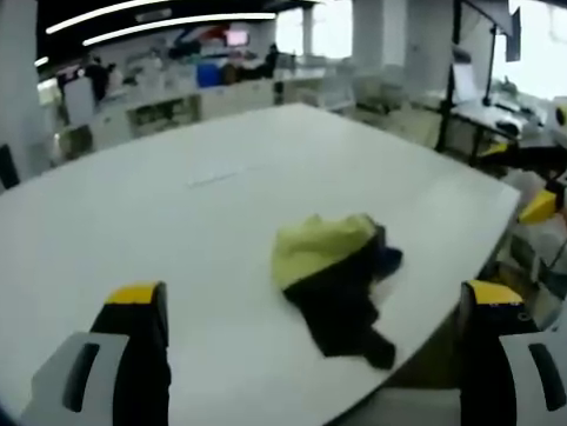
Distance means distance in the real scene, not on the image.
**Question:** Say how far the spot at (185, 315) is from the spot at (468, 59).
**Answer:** 1288 millimetres

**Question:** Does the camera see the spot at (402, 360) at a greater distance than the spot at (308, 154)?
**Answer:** nope

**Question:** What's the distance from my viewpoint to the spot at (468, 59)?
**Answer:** 701 millimetres

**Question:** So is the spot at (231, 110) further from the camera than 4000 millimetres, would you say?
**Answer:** nope

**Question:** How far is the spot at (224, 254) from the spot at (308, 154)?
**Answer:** 441 millimetres

